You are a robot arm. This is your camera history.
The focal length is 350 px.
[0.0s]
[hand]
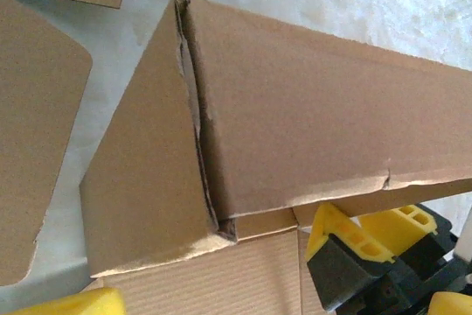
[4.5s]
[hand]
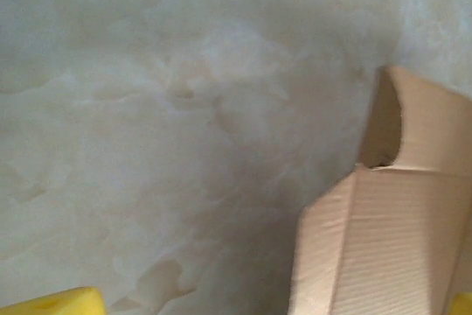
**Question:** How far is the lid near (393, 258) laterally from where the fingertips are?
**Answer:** Right 7.0 cm

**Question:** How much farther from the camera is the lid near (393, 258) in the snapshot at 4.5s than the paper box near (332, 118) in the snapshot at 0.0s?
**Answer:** 11.4 cm

